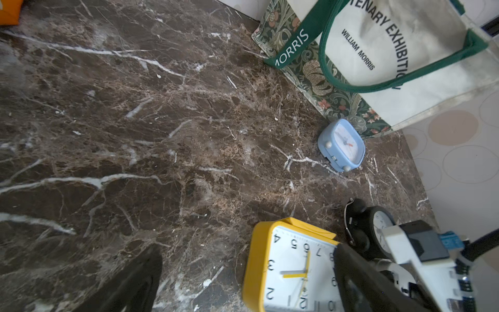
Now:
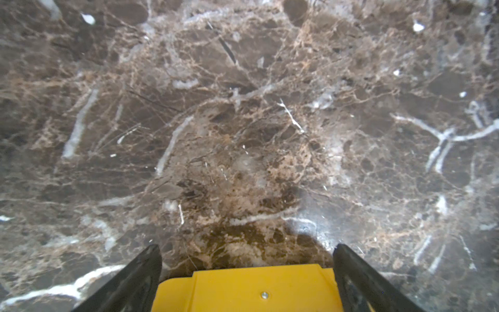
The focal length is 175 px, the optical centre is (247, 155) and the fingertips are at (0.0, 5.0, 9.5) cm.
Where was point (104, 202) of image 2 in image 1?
[138, 141]
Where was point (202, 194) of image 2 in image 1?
[188, 151]
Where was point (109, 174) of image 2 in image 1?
[145, 130]
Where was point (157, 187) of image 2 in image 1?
[167, 142]
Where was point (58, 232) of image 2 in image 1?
[105, 148]
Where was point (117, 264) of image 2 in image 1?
[132, 173]
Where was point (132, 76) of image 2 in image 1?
[170, 98]
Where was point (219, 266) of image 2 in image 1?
[189, 189]
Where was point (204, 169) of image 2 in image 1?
[191, 141]
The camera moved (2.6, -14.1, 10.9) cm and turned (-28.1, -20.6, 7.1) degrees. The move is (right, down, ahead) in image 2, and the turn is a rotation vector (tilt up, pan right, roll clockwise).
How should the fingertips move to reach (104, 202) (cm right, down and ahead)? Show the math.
Same point in image 1: (138, 141)
Lens distortion: small
With the camera's turn undone = (138, 141) rotated by (28.1, 20.6, -7.1) degrees = (197, 63)
Parallax in y = 63 − 202 = -139 px
Pixels from centre = 63 − 155 = -92 px
Depth = (focal length × move down − pixels from centre × move ahead) ÷ parallax = (175 × (-14.1) − (-92) × 10.9) ÷ (-139) = (-2467.5 − (-1002.8)) ÷ (-139) = -1464.7 ÷ (-139) = 10.5 cm
Right of the camera ≈ -8.6 cm
Down from the camera ≈ 2.6 cm
From the fingertips = (right, down, depth) − fingertips = (-8.6, 2.6, 10.5) − (0.0, 5.0, 9.5) = (-8.6, -2.4, 1.0) cm
Would the fingertips close on that exact spot? no
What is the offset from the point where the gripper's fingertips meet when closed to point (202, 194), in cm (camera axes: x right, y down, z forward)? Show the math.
Same point in image 1: (188, 151)
Lens distortion: small
With the camera's turn undone = (188, 151) rotated by (28.1, 20.6, -7.1) degrees = (245, 63)
Parallax in y = 63 − 194 = -131 px
Pixels from centre = 63 − 155 = -92 px
Depth = (focal length × move down − pixels from centre × move ahead) ÷ parallax = (175 × (-14.1) − (-92) × 10.9) ÷ (-131) = (-2467.5 − (-1002.8)) ÷ (-131) = -1464.7 ÷ (-131) = 11.2 cm
Right of the camera ≈ -2.9 cm
Down from the camera ≈ 2.3 cm
From the fingertips = (right, down, depth) − fingertips = (-2.9, 2.3, 11.2) − (0.0, 5.0, 9.5) = (-2.9, -2.7, 1.7) cm
Would the fingertips close on that exact spot? no
